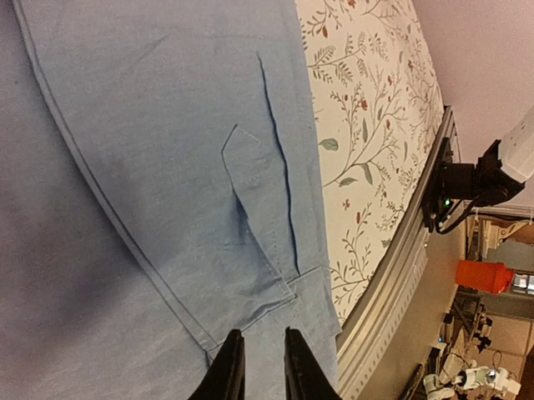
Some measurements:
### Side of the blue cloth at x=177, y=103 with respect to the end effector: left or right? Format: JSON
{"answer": "left"}

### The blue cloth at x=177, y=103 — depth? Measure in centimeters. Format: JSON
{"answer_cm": 13.3}

